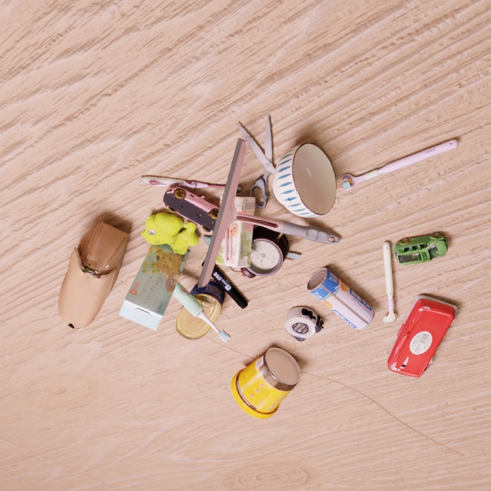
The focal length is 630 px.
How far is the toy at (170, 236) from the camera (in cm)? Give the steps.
Edge pixels: (145, 223), (199, 242)
Real span across the line of sight ≈ 10.6 cm
Apparent span = √((199 − 145)² + (242 − 223)²) = 57 px
Distance from the camera = focal length × real span ÷ apparent span = 630 × 10.6 ÷ 57 = 117.2 cm
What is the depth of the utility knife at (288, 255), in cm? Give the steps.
Edge pixels: (203, 239), (301, 256)
Real span across the line of sight ≈ 18.4 cm
Apparent span = √((301 − 203)² + (256 − 239)²) = 99 px
Distance from the camera = focal length × real span ÷ apparent span = 630 × 18.4 ÷ 99 = 117.1 cm
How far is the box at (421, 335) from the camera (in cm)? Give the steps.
Edge pixels: (440, 299), (400, 373)
Real span across the line of sight ≈ 16.2 cm
Apparent span = √((440 − 400)² + (373 − 299)²) = 84 px
Distance from the camera = focal length × real span ÷ apparent span = 630 × 16.2 ÷ 84 = 121.5 cm
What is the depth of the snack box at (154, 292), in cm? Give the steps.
Edge pixels: (170, 248), (136, 323)
Real span across the line of sight ≈ 15.3 cm
Apparent span = √((170 − 136)² + (323 − 248)²) = 82 px
Distance from the camera = focal length × real span ÷ apparent span = 630 × 15.3 ÷ 82 = 117.5 cm
